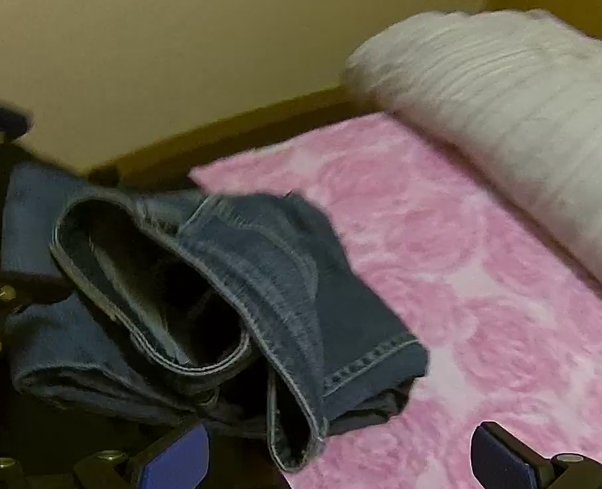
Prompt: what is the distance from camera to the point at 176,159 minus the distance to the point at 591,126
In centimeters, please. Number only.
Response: 90.5

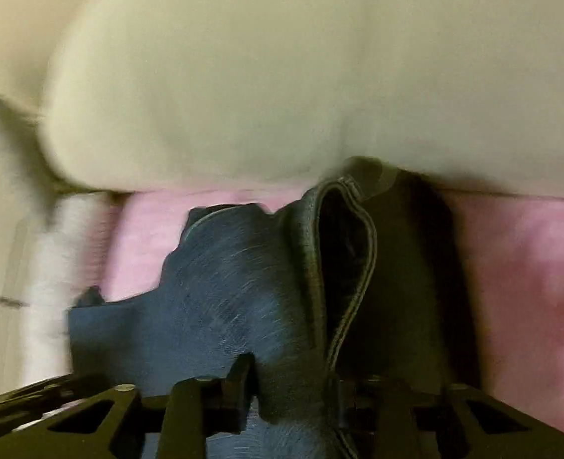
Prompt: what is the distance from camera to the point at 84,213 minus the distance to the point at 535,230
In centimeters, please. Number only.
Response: 62.0

